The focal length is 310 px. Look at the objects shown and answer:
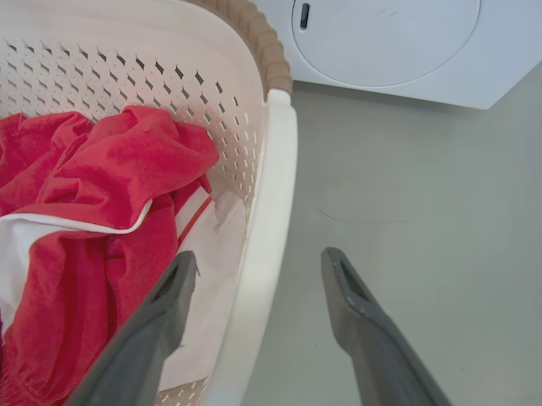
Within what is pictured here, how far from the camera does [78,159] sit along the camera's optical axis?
0.169m

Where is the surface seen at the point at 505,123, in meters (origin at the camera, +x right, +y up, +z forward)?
(0.204, 0.069, 0.284)

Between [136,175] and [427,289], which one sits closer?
[136,175]

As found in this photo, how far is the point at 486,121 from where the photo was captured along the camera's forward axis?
0.286 metres

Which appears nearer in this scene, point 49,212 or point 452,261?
point 49,212

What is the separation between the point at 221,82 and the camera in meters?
0.174

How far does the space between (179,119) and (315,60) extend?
0.416 feet

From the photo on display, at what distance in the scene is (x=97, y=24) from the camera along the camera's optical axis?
161mm

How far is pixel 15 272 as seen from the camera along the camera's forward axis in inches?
5.72

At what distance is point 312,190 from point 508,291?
168 millimetres

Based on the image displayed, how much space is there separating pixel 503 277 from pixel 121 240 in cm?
27.5

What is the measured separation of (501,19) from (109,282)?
29.1 cm

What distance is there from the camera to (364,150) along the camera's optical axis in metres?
0.282

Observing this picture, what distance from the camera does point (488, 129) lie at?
0.283 m

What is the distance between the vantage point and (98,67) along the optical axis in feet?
0.609

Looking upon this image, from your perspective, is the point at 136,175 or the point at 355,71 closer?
the point at 136,175

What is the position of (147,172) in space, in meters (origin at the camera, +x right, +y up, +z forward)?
(-0.069, 0.017, 0.173)
